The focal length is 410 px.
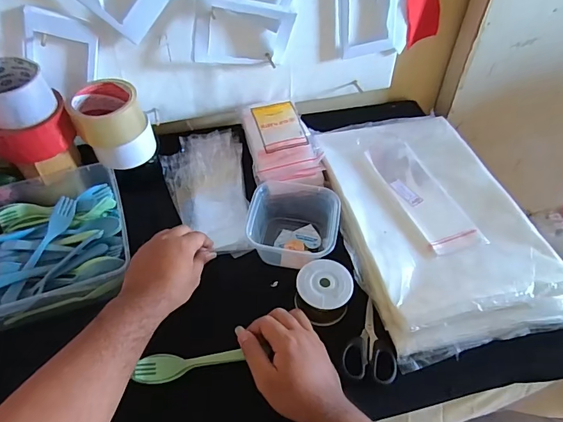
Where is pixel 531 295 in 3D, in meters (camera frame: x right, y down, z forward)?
(0.297, 0.101, 0.486)

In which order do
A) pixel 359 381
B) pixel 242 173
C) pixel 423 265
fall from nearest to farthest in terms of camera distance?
1. pixel 359 381
2. pixel 423 265
3. pixel 242 173

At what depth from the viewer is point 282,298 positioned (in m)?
0.524

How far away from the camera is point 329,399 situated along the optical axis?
39.3 centimetres

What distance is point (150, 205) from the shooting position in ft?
2.064

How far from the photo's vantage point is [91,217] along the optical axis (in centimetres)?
56.1

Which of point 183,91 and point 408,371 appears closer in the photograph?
point 408,371

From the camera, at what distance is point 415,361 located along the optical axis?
18.56 inches

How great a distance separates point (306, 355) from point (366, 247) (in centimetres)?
17.6

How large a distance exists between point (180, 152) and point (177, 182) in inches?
2.14

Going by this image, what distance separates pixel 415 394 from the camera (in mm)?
456

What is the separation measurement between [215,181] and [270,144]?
0.349 feet

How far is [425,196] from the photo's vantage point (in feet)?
1.959

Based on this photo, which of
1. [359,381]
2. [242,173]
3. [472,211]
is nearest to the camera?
[359,381]

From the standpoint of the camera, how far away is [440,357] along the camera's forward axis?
1.547ft

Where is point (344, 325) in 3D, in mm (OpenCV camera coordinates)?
(78, 142, 498)

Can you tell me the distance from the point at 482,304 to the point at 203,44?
508 mm

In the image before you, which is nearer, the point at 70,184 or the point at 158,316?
the point at 158,316

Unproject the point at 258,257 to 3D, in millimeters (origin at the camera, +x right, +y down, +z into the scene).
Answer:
(-32, 66, 558)

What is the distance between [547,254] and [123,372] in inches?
20.61

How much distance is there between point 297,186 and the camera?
0.618 m

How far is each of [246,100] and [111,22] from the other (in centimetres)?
23.5

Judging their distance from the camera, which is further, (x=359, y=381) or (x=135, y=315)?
(x=359, y=381)
